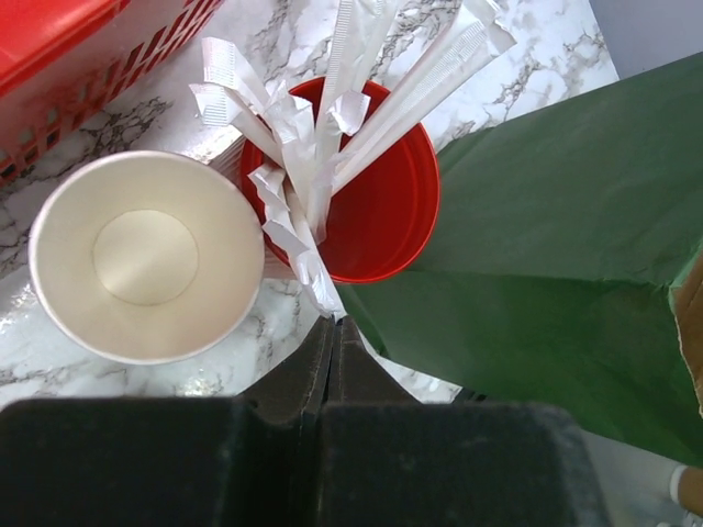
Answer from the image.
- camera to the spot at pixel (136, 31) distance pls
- 0.176m.
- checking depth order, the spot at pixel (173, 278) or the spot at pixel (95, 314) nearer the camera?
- The spot at pixel (95, 314).
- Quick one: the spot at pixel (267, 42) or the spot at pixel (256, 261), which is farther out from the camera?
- The spot at pixel (267, 42).
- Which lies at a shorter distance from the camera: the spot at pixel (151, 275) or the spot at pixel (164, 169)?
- The spot at pixel (164, 169).
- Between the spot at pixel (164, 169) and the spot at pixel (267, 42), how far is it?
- 0.211m.
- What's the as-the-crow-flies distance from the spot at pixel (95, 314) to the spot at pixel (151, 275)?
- 0.082m.
